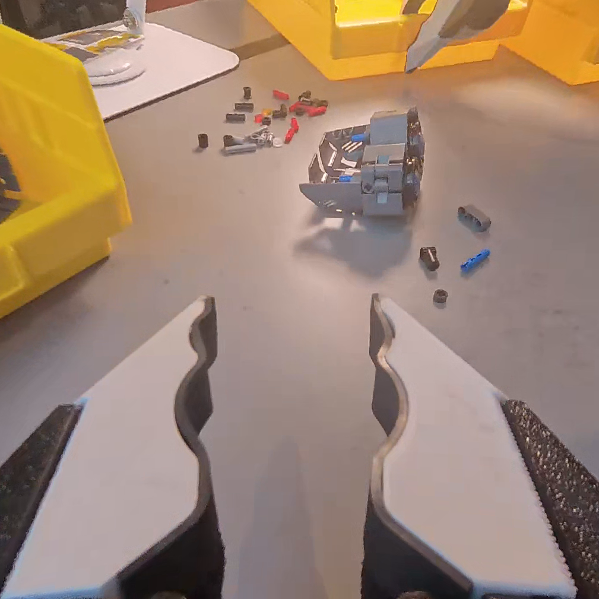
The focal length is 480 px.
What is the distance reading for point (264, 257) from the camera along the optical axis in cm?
29.3

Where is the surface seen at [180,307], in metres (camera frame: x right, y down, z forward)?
(-0.065, 0.007, 0.262)

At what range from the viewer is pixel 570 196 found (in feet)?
1.141

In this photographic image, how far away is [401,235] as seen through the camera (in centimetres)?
31.2

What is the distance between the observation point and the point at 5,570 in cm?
6.0

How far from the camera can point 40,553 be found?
63mm

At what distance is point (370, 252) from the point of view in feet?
0.981

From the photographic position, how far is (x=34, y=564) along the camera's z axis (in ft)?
0.201

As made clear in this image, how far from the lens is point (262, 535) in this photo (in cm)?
17.4

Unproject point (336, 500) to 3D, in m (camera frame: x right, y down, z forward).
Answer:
(0.015, 0.083, 0.185)

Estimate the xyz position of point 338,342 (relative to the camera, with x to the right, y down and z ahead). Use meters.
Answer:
(0.020, 0.025, 0.245)

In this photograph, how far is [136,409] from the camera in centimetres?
9.0
